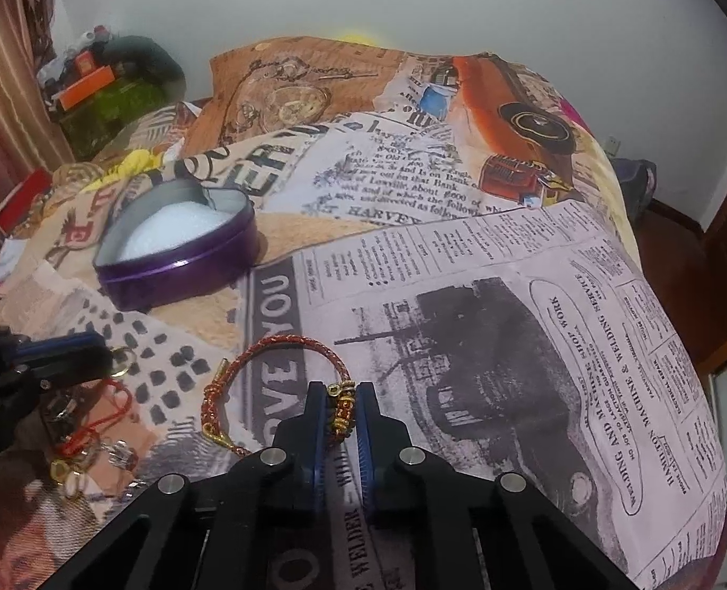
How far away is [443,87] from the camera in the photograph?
1.772ft

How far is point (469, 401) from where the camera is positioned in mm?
120

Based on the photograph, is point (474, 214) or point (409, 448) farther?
point (474, 214)

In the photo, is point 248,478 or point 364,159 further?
point 364,159

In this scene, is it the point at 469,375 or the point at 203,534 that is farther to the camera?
the point at 469,375

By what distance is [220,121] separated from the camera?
510mm

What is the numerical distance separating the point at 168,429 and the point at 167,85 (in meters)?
1.901

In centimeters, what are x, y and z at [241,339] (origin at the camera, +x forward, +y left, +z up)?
(14.6, 5.8, -2.1)

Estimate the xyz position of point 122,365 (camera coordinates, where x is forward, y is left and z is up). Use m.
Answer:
(0.128, 0.119, -0.034)

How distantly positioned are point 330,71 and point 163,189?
0.454 meters

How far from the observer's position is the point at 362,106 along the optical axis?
409 mm

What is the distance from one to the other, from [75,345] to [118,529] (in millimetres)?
110

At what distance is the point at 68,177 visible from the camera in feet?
2.088

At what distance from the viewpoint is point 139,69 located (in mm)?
1008

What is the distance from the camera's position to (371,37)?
103.5 centimetres

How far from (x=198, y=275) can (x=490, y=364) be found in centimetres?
15.1

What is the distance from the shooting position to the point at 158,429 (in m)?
0.102

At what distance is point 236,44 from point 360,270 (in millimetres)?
1562

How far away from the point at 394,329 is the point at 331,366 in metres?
0.034

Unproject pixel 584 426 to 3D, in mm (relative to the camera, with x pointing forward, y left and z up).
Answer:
(107, -95, -53)

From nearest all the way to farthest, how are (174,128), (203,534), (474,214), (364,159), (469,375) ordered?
(203,534) < (469,375) < (474,214) < (364,159) < (174,128)

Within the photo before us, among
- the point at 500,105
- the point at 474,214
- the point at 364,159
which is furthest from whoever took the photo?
the point at 500,105

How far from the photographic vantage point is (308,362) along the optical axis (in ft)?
0.448
